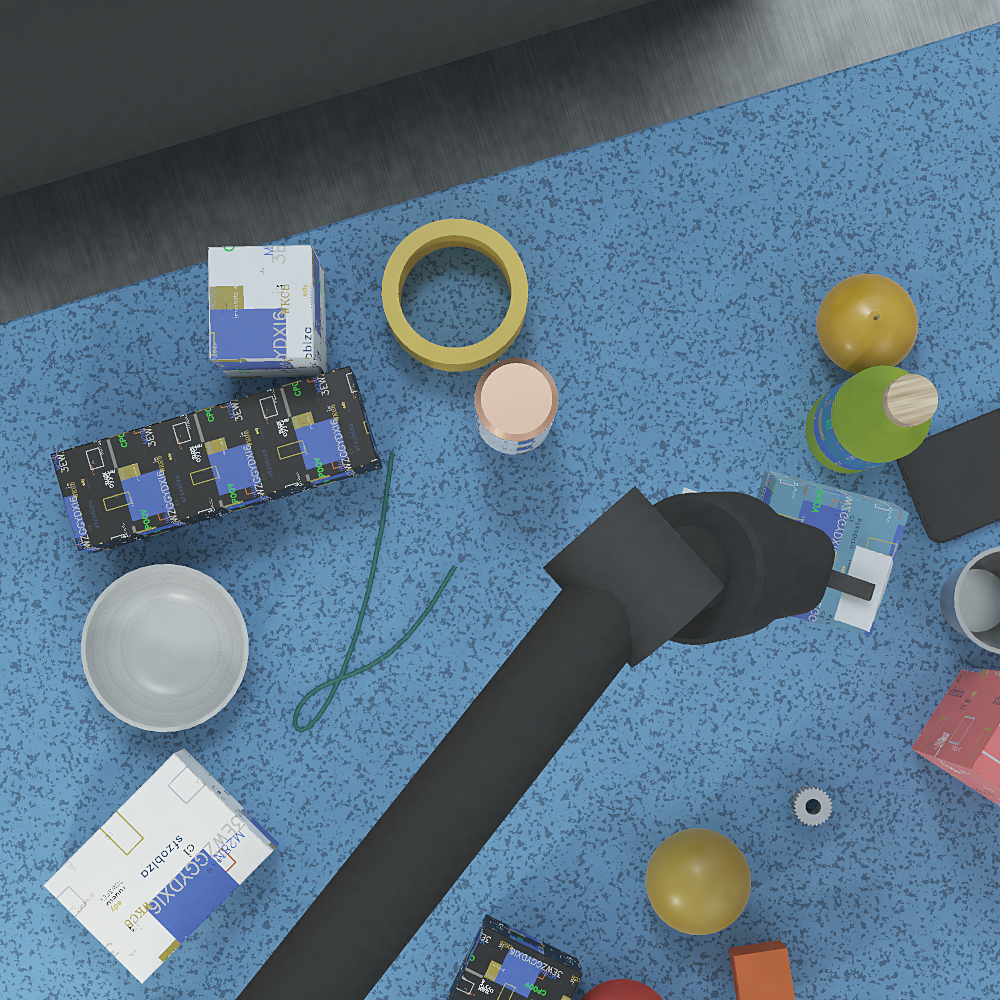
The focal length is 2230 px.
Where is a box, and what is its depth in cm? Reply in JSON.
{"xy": [216, 461], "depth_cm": 146.8}
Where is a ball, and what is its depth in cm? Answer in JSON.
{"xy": [698, 881], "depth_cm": 145.7}
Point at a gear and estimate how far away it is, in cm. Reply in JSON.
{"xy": [819, 810], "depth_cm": 151.3}
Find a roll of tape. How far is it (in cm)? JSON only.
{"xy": [455, 238], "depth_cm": 151.1}
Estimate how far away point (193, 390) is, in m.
1.539
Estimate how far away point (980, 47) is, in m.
1.554
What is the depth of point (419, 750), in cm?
152.9
